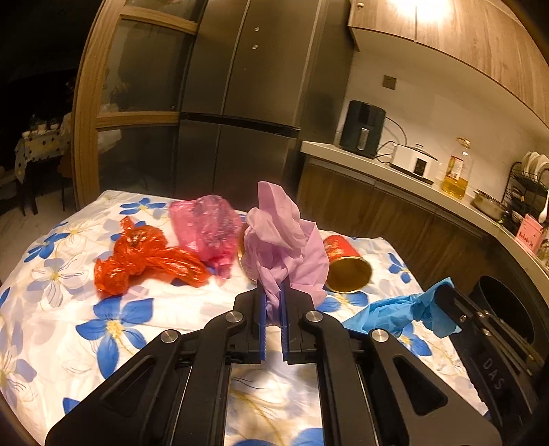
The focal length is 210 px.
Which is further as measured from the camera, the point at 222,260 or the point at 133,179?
the point at 133,179

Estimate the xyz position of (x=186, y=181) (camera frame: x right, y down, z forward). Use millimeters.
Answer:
(-493, -245, 1118)

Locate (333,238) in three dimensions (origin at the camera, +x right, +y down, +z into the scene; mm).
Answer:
(96, 23, 327)

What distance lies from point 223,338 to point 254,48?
39.26 inches

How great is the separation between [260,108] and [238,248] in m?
0.680

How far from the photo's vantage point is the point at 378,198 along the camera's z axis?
786 millimetres

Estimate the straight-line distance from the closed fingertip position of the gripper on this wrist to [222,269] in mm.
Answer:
148

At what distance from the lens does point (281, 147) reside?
78.5 centimetres

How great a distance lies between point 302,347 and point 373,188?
84.4 cm

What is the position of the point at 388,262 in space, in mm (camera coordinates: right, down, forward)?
(260, 86, 422)

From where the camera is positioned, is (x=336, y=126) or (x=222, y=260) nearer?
(x=222, y=260)

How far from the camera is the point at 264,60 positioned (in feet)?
2.217

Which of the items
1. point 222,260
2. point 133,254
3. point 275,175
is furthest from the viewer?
point 275,175

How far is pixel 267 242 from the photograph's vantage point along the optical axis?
0.106m

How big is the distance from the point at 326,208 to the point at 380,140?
0.562 m

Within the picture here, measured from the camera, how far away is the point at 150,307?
19.4cm

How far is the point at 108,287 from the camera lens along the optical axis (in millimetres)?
178

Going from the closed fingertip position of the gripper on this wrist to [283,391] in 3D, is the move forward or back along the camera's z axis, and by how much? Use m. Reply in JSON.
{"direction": "forward", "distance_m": 0.020}

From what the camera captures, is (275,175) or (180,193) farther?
(180,193)

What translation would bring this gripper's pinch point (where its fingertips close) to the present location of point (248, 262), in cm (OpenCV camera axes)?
(-1.2, -1.5, -2.3)

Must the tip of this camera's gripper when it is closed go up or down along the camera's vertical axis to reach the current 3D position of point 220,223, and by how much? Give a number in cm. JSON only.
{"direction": "up", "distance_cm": 3.6}

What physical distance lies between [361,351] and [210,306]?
7.80 inches

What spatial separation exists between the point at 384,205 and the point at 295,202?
411mm

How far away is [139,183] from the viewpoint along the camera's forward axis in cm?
108.5

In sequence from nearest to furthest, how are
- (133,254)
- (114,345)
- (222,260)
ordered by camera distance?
(114,345)
(133,254)
(222,260)

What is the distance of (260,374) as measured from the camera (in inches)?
6.43

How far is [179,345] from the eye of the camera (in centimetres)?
6.1
